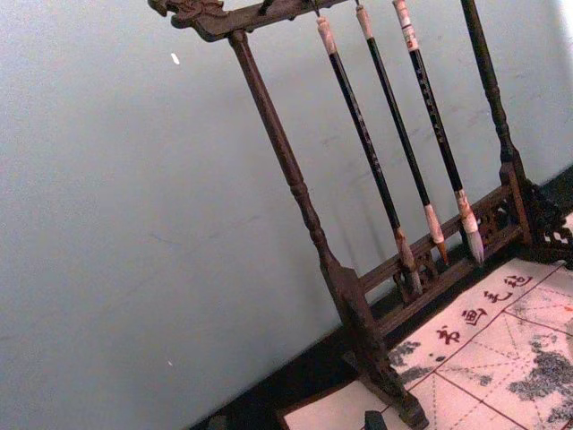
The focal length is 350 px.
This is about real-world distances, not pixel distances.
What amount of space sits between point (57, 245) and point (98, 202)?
0.054 m

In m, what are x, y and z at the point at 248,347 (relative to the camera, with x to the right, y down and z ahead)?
(-0.046, 0.160, 0.409)

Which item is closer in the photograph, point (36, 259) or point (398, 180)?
point (36, 259)

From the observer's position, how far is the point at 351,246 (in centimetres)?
43.3

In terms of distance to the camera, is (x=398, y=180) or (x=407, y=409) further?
(x=398, y=180)

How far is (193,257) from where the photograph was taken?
1.204 feet

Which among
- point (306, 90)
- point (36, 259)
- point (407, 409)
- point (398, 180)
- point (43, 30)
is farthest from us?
point (398, 180)

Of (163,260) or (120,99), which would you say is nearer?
(120,99)

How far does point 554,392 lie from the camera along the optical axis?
8.20 inches

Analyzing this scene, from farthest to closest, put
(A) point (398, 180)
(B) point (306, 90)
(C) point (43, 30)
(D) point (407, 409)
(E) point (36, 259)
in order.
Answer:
(A) point (398, 180)
(B) point (306, 90)
(E) point (36, 259)
(C) point (43, 30)
(D) point (407, 409)

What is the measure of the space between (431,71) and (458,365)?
33.7 centimetres

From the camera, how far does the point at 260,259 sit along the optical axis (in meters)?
0.393

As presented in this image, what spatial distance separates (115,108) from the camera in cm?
31.8

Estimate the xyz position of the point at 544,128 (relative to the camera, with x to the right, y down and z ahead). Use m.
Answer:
(0.380, -0.120, 0.516)

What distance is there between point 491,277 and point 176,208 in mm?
297

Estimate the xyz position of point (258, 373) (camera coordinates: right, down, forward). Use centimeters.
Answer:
(-3.5, 19.5, 42.0)

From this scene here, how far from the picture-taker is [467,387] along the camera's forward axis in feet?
0.767

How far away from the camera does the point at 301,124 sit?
1.255ft

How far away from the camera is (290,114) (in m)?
0.376

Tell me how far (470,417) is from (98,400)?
13.70 inches

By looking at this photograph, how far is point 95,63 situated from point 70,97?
0.037 meters

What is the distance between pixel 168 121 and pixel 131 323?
20.7 centimetres

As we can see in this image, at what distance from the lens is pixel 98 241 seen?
1.091 ft
